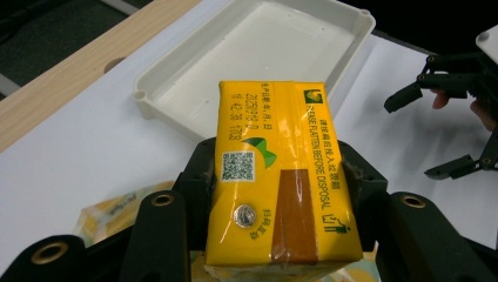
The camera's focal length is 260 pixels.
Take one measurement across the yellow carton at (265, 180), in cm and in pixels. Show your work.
True span ≈ 4.0 cm
Opposite edges: (217, 180), (344, 180)
Apparent span = 344 - 217 = 127 px
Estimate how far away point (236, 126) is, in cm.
8.9
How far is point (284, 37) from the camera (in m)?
0.40
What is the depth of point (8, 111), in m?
0.34
